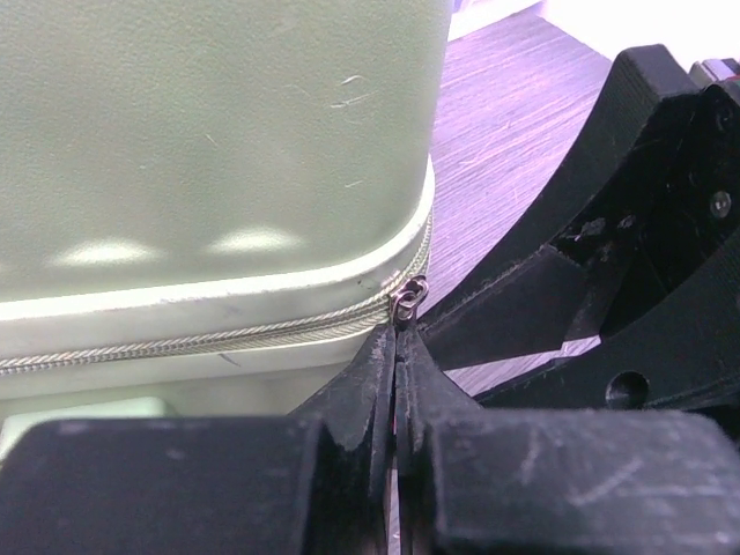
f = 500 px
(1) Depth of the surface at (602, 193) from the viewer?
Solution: 116 mm, roughly.
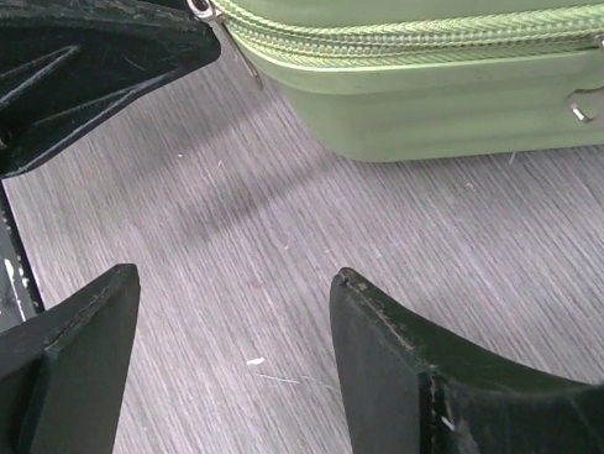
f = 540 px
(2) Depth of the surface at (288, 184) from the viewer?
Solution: 259 mm, roughly.
